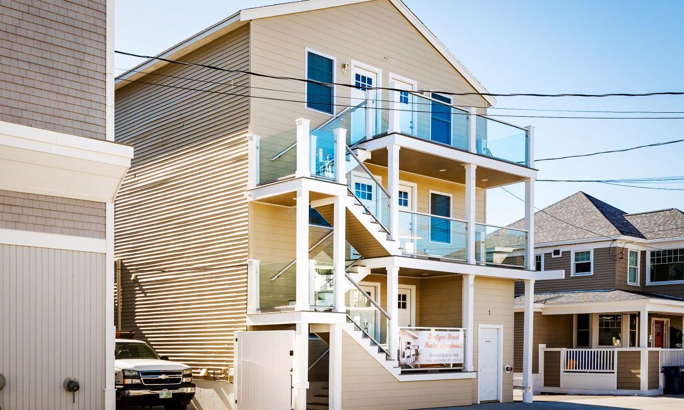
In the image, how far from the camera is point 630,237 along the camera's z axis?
31688mm

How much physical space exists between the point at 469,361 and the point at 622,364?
942cm

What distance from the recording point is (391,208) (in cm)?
1970

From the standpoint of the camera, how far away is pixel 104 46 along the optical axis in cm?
1359

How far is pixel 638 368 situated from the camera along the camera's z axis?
90.2 feet

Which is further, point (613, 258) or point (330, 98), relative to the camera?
point (613, 258)

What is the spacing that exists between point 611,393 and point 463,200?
9.22 metres

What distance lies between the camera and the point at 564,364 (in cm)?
2927

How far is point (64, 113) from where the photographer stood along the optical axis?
1298 cm

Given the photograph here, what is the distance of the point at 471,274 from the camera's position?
21.6 m

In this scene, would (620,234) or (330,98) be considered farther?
(620,234)

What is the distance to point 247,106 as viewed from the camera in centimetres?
1939

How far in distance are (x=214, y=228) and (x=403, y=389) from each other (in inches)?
250

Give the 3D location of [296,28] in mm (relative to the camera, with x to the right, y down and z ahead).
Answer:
(-1217, -4754, 20688)

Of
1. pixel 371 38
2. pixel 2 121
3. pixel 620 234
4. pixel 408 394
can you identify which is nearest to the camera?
pixel 2 121

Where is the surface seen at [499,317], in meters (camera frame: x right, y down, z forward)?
(4.79, 3.42, 23.39)

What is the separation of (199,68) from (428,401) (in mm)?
10920

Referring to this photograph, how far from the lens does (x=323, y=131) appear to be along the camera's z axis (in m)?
18.6

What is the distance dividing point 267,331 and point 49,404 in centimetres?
614

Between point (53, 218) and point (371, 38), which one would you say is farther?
point (371, 38)

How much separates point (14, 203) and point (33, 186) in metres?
0.39

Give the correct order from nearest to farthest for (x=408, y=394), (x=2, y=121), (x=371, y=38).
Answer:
(x=2, y=121) < (x=408, y=394) < (x=371, y=38)

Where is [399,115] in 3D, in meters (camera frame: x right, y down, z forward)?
(1.49, -2.32, 20.02)
